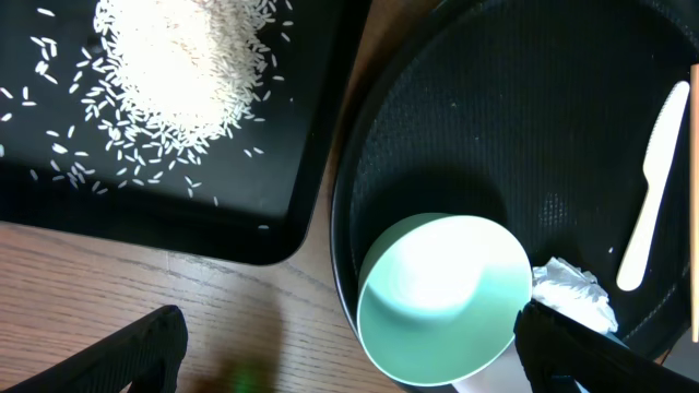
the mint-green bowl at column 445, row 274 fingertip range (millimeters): 191
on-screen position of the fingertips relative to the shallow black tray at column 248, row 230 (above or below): below
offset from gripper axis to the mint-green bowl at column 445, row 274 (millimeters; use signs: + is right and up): [71, -100]
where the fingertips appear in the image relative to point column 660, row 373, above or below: above
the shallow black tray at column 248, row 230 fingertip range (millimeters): 156
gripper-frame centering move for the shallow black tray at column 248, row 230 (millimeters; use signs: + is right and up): [-68, -51]
